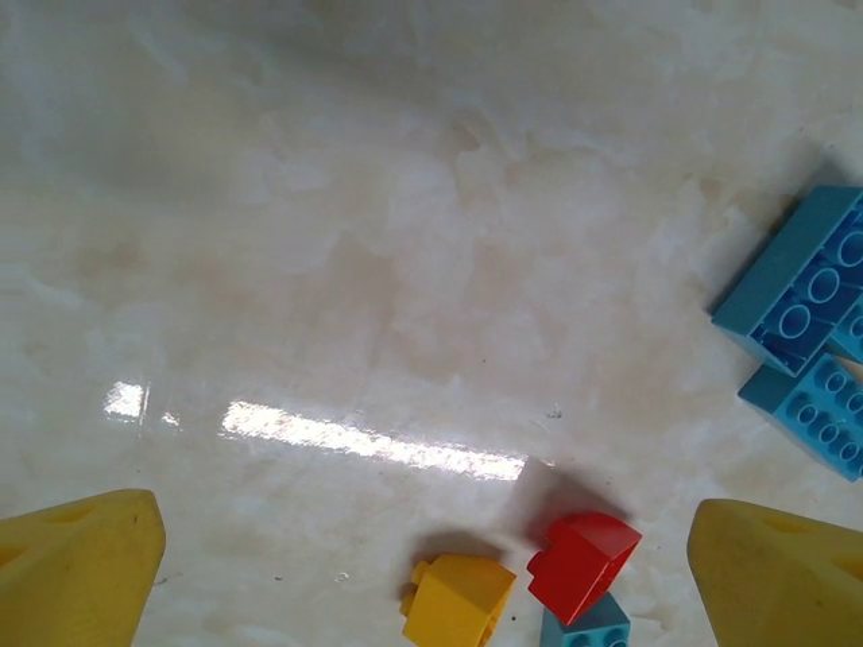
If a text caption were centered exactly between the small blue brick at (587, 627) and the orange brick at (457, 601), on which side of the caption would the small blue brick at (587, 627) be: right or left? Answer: right
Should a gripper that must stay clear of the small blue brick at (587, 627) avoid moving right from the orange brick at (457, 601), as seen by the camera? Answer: yes
